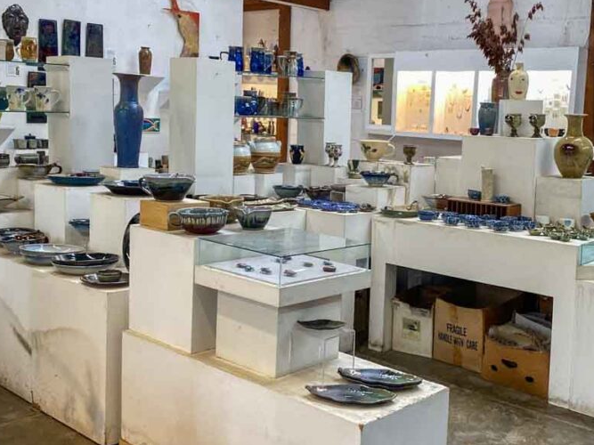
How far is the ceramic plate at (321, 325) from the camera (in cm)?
260.2
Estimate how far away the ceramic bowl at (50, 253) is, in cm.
348.8
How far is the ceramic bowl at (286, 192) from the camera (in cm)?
498.4
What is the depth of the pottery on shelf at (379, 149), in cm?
538.3
